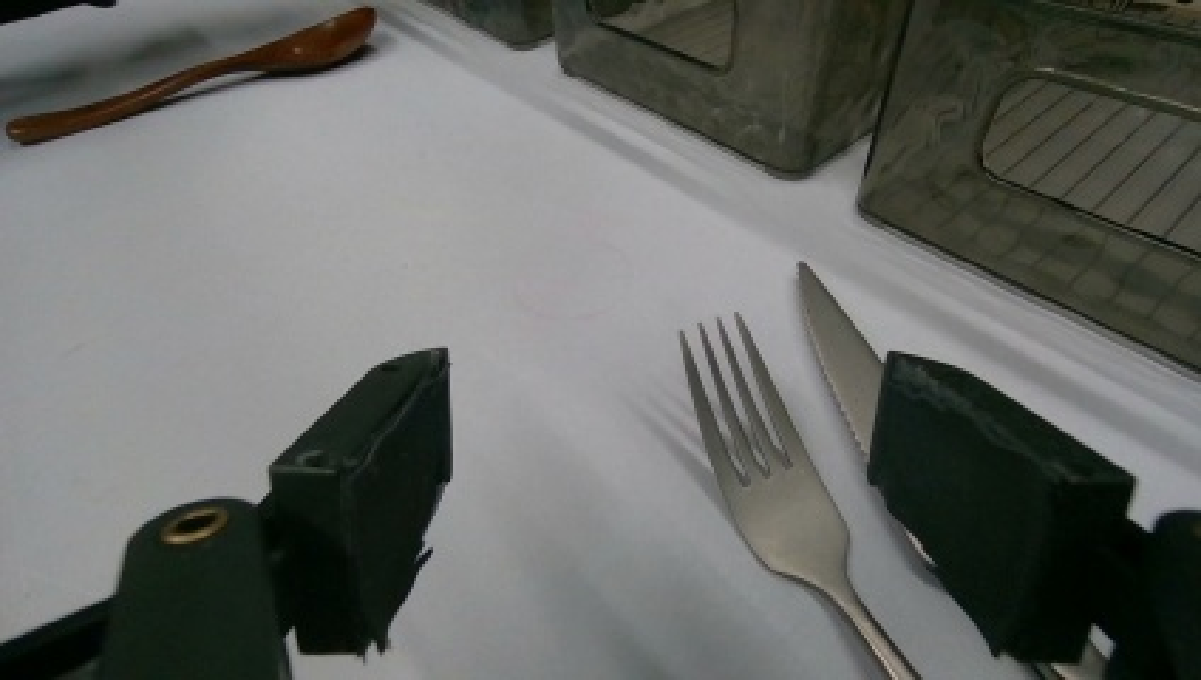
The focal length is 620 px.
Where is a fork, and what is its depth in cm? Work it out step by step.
Location: (771, 477)
Edges: (740, 534), (826, 491)
Size in the image = √((826 - 740)² + (534 - 491)²) = 96 px
Real size ≈ 2.3 cm
Depth = focal length · real size / size in the image = 620 · 2.3 / 96 = 14.9 cm
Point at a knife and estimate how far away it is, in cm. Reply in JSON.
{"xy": [837, 347], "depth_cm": 17.1}
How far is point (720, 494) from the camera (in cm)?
14.5
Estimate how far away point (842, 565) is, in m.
0.129
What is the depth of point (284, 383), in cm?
18.1
